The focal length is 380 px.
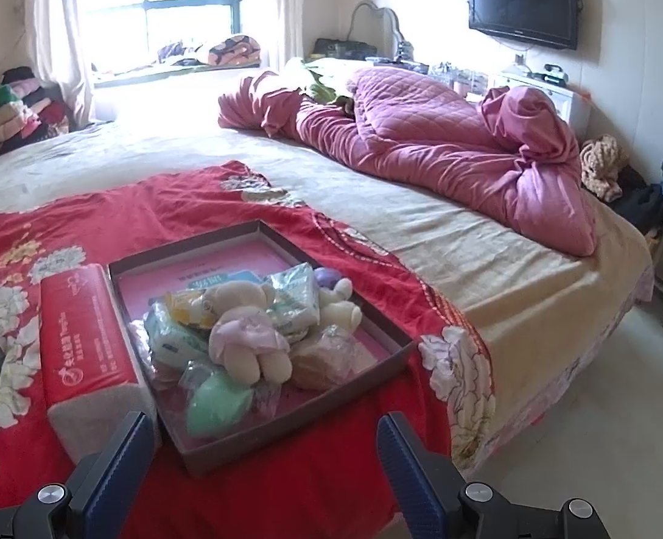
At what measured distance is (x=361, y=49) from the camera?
308.5 cm

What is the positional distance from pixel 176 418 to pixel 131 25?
3.756 meters

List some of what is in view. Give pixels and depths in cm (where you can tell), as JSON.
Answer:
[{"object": "cream plush toy", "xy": [252, 340], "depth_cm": 26.1}, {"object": "shallow dark cardboard tray", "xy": [392, 355]}]

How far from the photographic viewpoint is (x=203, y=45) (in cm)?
273.1

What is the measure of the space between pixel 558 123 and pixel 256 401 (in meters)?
0.832

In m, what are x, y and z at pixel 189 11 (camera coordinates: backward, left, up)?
(-2.877, 1.234, 2.598)

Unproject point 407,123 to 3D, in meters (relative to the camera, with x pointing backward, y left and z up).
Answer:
(-0.871, -0.196, 0.359)

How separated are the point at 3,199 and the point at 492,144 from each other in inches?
51.68

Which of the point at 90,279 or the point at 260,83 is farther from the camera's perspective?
the point at 260,83

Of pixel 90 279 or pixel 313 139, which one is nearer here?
pixel 90 279

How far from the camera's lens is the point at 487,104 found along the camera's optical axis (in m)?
0.849

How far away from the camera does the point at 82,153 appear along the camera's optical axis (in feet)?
3.575

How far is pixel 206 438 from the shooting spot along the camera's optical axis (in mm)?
247

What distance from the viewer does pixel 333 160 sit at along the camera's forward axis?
0.957 m

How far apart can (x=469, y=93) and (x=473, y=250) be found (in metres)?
2.171

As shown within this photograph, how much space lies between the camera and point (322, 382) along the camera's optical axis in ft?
0.968

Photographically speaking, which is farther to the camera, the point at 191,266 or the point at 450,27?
the point at 450,27

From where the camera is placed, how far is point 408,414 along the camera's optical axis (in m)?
0.308
